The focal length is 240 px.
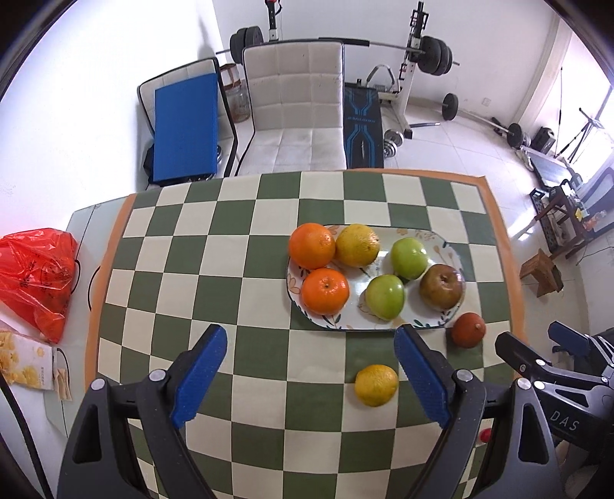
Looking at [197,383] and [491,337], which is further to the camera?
[491,337]

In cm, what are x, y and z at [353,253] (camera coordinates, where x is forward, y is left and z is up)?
(29.8, -5.7, 1.0)

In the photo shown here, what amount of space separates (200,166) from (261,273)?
2.181 feet

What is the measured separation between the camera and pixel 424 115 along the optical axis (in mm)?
1637

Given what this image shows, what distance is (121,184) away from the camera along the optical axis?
692mm

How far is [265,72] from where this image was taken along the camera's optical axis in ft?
2.26

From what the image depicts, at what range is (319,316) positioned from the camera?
0.996 ft

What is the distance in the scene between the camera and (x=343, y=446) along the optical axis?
0.25 metres

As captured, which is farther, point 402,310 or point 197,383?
point 402,310

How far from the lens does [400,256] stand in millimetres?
301

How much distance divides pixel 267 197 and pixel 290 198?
4.1cm

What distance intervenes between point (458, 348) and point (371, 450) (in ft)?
0.66

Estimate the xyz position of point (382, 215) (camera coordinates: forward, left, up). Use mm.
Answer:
(384, -125, 78)

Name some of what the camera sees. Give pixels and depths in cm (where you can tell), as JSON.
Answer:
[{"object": "printed carton", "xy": [23, 361]}, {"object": "white padded chair", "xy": [296, 111], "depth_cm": 84.7}, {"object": "oval flowered plate", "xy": [438, 240], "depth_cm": 33.5}, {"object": "dark orange fruit", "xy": [468, 330], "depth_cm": 25.8}, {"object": "red plastic bag", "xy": [37, 276]}, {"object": "yellow citrus", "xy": [358, 246], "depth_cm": 29.5}]

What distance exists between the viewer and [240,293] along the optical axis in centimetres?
34.1

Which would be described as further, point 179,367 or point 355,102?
point 355,102

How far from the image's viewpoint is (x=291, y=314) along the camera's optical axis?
326 mm

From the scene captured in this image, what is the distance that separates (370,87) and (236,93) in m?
1.05
